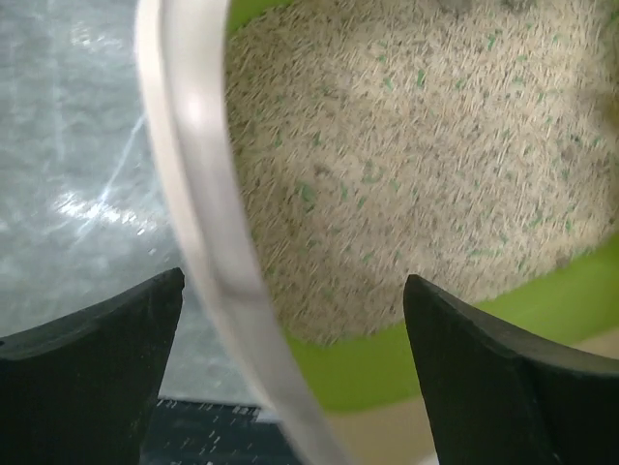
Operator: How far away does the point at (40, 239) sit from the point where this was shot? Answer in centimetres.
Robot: about 24.9 cm
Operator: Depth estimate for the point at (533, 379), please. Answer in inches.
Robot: about 2.5 in
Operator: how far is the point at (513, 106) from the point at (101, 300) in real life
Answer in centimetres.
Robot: about 32.1 cm
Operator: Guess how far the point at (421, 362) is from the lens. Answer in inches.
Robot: about 4.9 in
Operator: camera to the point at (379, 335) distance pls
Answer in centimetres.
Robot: about 28.7 cm
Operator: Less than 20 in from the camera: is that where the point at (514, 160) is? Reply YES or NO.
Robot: YES
